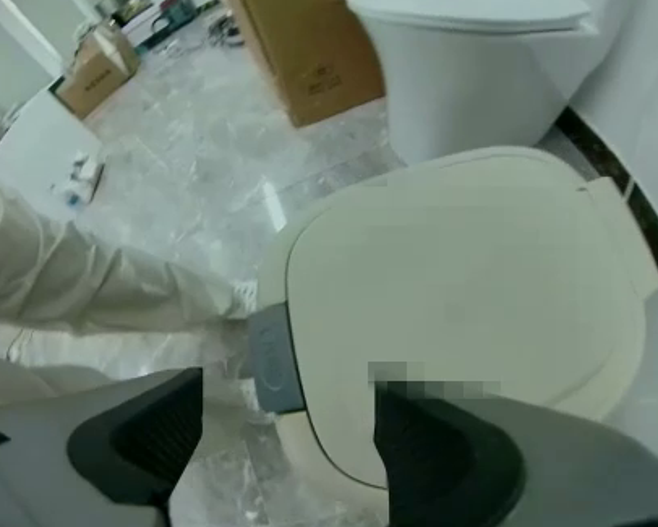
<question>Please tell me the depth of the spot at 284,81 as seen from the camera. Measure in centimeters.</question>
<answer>58.7 centimeters</answer>
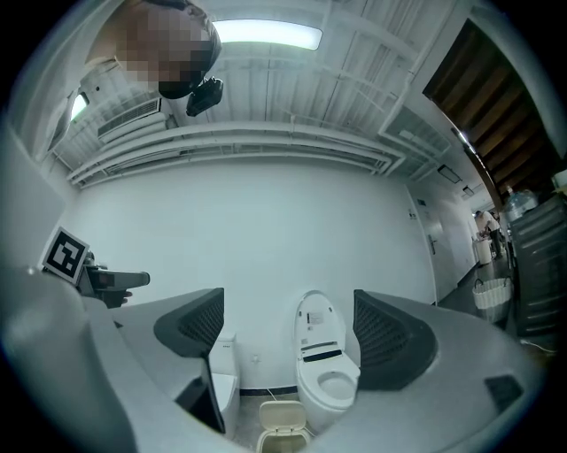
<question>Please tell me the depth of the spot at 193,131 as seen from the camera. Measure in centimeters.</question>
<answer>106.4 centimeters</answer>
